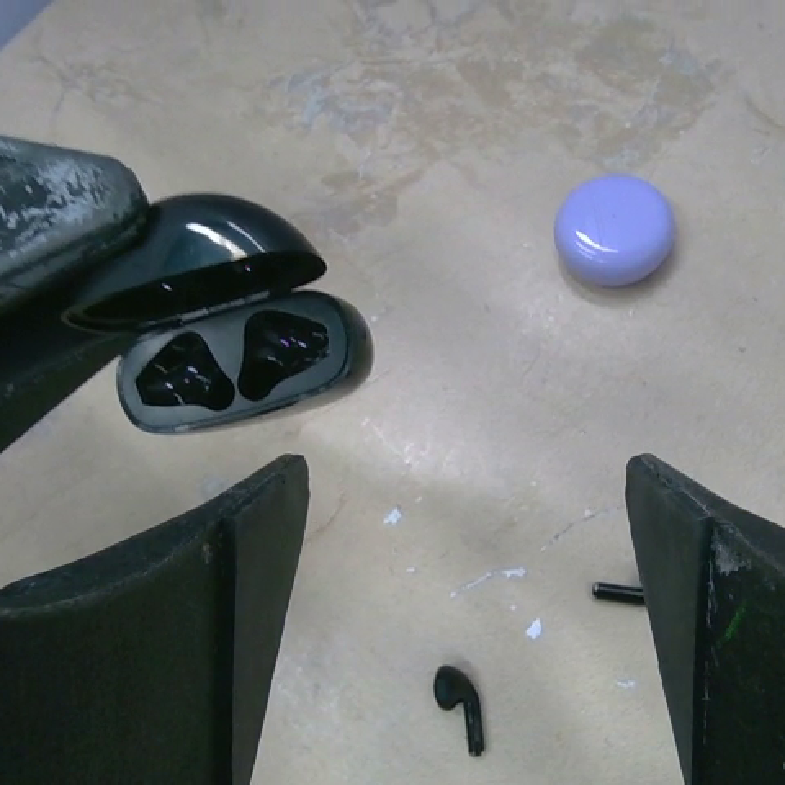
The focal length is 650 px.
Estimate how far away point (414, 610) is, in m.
0.251
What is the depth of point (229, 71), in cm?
36.2
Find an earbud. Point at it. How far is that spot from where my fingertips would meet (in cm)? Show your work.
Where the fingertips would meet: pixel (467, 469), depth ≈ 15.0 cm
Earbud: pixel (452, 687), depth ≈ 23.5 cm
Ahead = object depth - fingertip depth = 23.5 - 15.0 = 8.5 cm
Right of the fingertips ≈ -0.6 cm
Down from the fingertips ≈ 8.9 cm
Straight-line distance = √(ahead² + right² + down²) = √(8.5² + (-0.6)² + 8.9²) = 12.3 cm
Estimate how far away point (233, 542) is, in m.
0.103
